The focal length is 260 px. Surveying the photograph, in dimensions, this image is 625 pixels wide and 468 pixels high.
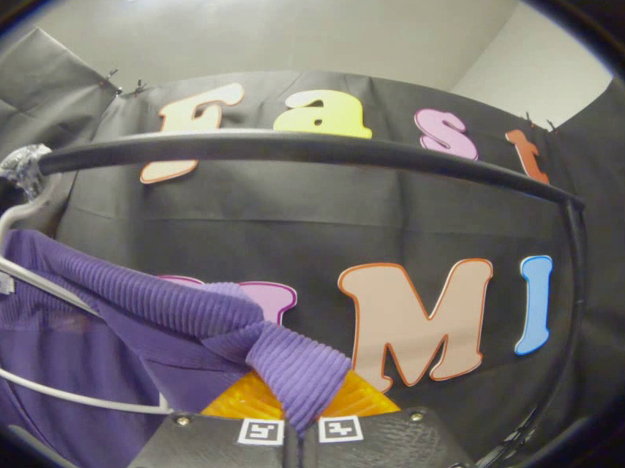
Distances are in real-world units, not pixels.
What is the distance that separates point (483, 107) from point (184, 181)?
1.193 m

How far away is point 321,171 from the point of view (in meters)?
0.547

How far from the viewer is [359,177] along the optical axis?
55.1 centimetres

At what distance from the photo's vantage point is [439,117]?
722mm

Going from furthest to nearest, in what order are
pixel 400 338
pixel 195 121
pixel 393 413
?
1. pixel 195 121
2. pixel 400 338
3. pixel 393 413

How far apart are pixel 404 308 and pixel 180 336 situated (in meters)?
0.420

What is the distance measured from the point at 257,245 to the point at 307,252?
0.312 ft

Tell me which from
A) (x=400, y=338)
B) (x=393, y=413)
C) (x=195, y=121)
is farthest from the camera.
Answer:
(x=195, y=121)

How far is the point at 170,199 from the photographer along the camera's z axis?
1.590 feet

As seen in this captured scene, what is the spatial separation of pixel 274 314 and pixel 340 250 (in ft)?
0.606

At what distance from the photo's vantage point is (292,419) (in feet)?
0.228

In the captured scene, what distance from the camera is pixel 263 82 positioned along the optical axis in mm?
681

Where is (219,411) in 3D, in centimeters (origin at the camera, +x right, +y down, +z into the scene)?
(-3.6, 7.9, 7.1)

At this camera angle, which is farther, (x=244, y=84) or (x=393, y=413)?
(x=244, y=84)

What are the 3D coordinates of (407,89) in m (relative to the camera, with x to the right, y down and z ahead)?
(0.368, -0.623, 0.769)

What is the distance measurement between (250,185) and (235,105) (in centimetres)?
34.2

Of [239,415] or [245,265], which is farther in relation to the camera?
[245,265]

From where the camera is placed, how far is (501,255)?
0.510 metres

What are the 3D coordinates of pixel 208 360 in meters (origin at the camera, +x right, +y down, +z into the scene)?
(-0.064, 0.090, 0.131)

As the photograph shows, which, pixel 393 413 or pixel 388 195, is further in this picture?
pixel 388 195

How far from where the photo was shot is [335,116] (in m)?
0.631

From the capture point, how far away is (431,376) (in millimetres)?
405

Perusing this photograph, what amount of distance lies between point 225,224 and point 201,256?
0.086 meters
